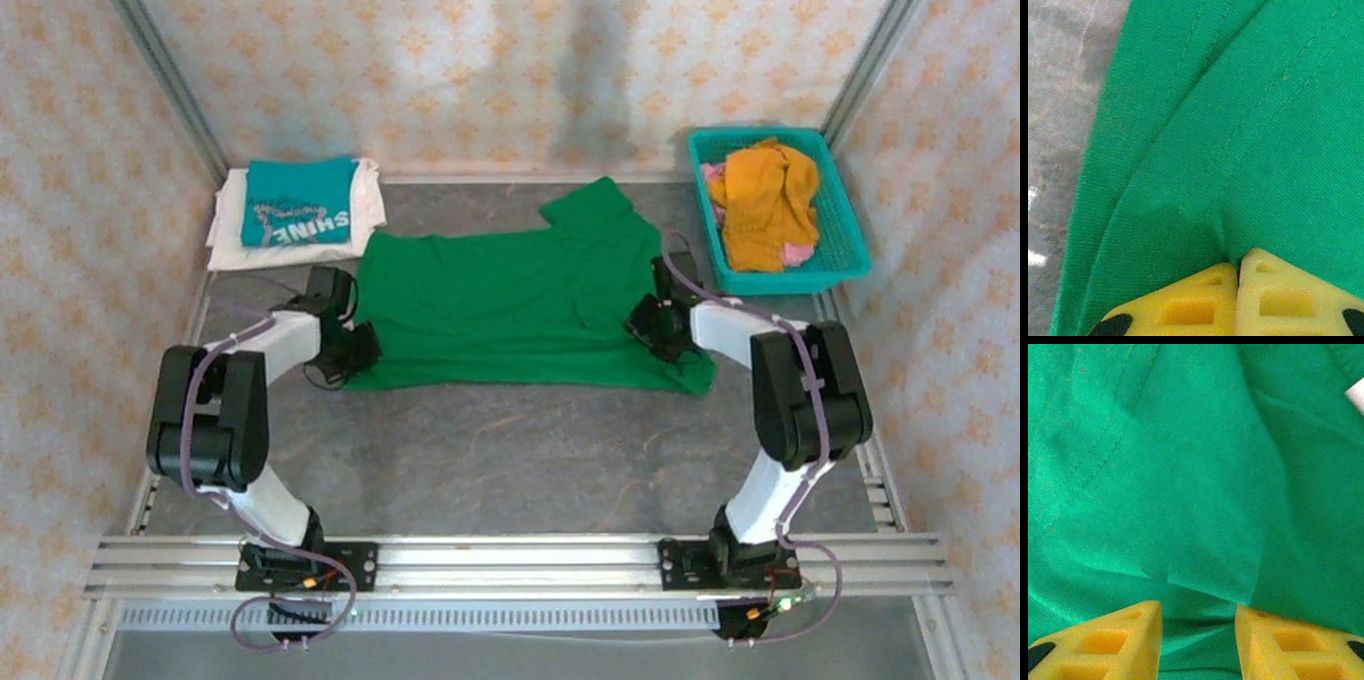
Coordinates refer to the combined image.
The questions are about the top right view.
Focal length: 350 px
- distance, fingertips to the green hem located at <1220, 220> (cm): 1.8
